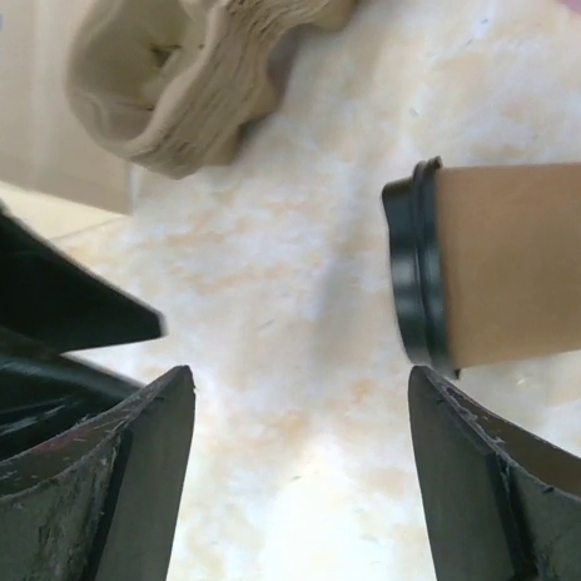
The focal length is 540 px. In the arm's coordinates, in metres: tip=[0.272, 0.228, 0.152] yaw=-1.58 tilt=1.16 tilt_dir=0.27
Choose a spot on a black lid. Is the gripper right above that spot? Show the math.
Black lid: at (410, 194)
Going straight down, the gripper lands at: (453, 396)
Offset right in the image ≈ 0.016 m, ignoring height (the point only appears left of the landing spot because of the viewpoint)
Offset up in the image ≈ 0.067 m
Image right, in the arm's axes = (cos(yaw), sin(yaw)) = (cos(-1.58), sin(-1.58)) = (-0.009, -1.000)
Image up, in the arm's axes = (-sin(yaw), cos(yaw)) = (1.000, -0.009)
Move = offset right * image right + offset up * image up = 0.016 * (-0.009, -1.000) + 0.067 * (1.000, -0.009) = (0.067, -0.017) m
New position = tip + move = (0.272, 0.228) + (0.067, -0.017) = (0.339, 0.211) m
Length of the move = sqrt(0.067^2 + (-0.017)^2) = 0.069 m
Lined up (within 0.02 m)? 0.069 >= 0.02, so no
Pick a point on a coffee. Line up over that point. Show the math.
Coffee: at (552, 256)
Going straight down, the gripper lands at: (453, 396)
Offset right in the image ≈ 0.059 m
Offset up in the image ≈ 0.044 m
Image right, in the arm's axes = (cos(yaw), sin(yaw)) = (cos(-1.58), sin(-1.58)) = (-0.009, -1.000)
Image up, in the arm's axes = (-sin(yaw), cos(yaw)) = (1.000, -0.009)
Move = offset right * image right + offset up * image up = 0.059 * (-0.009, -1.000) + 0.044 * (1.000, -0.009) = (0.043, -0.059) m
New position = tip + move = (0.272, 0.228) + (0.043, -0.059) = (0.315, 0.169) m
Length of the move = sqrt(0.043^2 + (-0.059)^2) = 0.073 m
Lined up before moving (within 0.02 m)? 0.073 >= 0.02, so no
